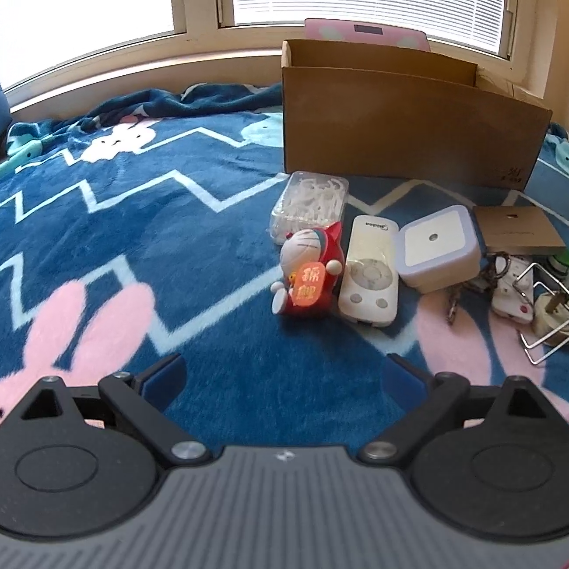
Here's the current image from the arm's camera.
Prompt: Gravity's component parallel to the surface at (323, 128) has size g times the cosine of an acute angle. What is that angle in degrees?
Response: 4

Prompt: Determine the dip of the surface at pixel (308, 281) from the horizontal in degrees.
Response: 26

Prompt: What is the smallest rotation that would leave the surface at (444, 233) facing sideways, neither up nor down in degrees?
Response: 52

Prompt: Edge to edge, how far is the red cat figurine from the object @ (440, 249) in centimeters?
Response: 4.4

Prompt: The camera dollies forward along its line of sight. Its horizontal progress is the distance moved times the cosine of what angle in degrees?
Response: 48

